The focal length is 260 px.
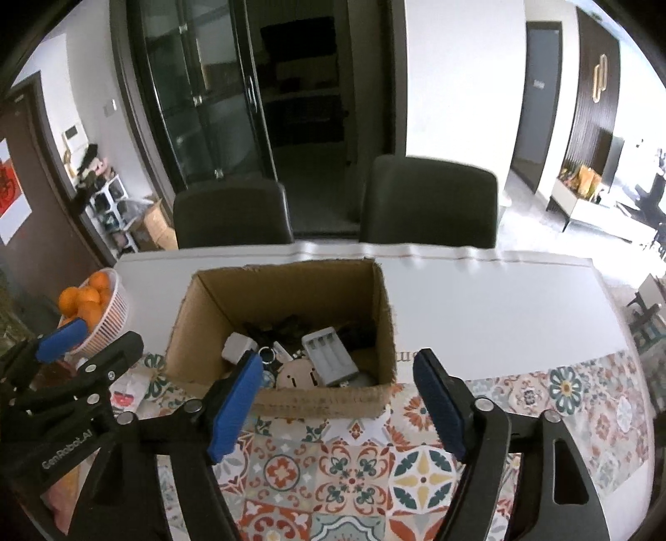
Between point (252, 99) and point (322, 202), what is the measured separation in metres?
1.070

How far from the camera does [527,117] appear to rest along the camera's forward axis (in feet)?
6.475

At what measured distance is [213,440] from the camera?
0.209 ft

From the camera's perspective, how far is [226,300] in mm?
338

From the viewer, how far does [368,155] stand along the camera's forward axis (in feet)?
4.424

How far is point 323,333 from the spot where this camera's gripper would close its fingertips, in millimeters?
209

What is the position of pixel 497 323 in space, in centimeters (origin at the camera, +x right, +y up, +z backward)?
(28.0, -6.3, -38.2)

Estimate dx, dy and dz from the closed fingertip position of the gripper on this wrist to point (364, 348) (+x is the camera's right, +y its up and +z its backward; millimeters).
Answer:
(39, -52, -233)

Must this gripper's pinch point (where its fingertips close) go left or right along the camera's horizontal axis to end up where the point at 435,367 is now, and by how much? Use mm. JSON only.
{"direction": "right", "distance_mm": 39}

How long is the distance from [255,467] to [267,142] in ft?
4.648

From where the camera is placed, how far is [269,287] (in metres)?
0.316

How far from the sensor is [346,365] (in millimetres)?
309

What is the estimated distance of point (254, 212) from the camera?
1.857 feet

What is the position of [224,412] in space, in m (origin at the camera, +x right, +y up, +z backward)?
(-0.039, -0.044, -0.076)

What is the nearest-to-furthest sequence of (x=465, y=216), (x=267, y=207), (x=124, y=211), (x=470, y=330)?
(x=470, y=330)
(x=267, y=207)
(x=465, y=216)
(x=124, y=211)

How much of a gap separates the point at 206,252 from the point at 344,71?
1.173 metres

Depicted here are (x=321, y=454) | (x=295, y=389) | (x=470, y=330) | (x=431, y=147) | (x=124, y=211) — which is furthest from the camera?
(x=124, y=211)

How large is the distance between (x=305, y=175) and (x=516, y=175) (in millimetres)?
2547

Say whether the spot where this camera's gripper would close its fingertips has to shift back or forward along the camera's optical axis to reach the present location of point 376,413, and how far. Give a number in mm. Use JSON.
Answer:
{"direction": "forward", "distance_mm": 150}

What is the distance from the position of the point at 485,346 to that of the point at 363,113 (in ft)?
4.307

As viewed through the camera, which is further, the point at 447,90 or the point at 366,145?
the point at 366,145

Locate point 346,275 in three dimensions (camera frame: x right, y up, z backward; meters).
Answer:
(0.011, 0.013, -0.301)

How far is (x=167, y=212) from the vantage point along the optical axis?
1.464 meters

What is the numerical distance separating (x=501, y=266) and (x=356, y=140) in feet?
3.851

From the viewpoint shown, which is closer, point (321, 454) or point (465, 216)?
point (321, 454)

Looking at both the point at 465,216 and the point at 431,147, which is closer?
the point at 465,216

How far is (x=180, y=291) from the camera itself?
49.4cm
